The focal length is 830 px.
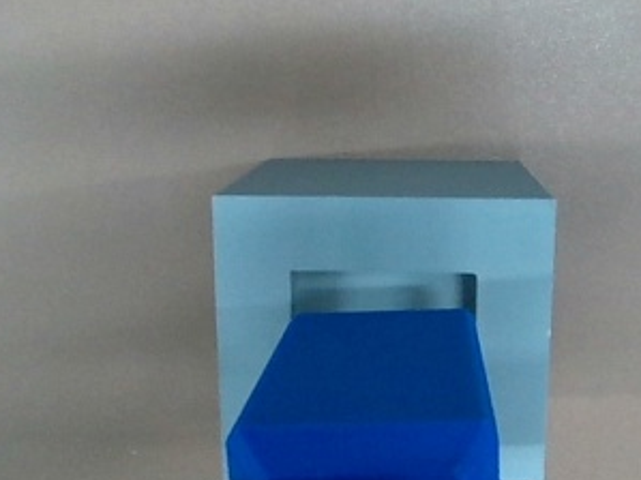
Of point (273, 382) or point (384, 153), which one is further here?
point (384, 153)

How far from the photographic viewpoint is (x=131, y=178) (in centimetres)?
30.7

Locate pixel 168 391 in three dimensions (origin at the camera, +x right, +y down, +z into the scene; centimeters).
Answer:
(-5.6, 5.7, 32.2)

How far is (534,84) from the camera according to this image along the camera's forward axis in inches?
11.14

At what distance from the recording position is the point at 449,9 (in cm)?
28.2

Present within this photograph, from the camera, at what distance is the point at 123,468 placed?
331 mm

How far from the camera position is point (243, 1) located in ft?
0.951

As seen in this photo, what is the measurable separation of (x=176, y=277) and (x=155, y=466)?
0.247 ft

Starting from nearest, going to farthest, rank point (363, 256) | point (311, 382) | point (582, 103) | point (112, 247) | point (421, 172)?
point (311, 382)
point (363, 256)
point (421, 172)
point (582, 103)
point (112, 247)

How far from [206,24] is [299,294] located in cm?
11.4

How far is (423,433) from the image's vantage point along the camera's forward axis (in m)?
0.137

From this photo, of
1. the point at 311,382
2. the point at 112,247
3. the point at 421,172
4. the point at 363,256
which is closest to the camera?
the point at 311,382

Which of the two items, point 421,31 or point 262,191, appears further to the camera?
point 421,31

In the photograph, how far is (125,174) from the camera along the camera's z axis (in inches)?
12.10

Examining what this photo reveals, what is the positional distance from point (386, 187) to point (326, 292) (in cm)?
3.4

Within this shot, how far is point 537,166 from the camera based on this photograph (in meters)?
0.289

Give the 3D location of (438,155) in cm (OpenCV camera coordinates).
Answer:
(4.2, -3.0, 29.3)

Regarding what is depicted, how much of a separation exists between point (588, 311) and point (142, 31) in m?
0.189

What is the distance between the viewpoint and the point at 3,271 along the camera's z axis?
32.0 cm

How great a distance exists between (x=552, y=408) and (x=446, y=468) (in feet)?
0.608

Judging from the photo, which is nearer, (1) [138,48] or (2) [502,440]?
(2) [502,440]

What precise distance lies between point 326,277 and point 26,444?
0.549ft

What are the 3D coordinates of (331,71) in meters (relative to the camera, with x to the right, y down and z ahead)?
(0.004, -0.059, 0.291)
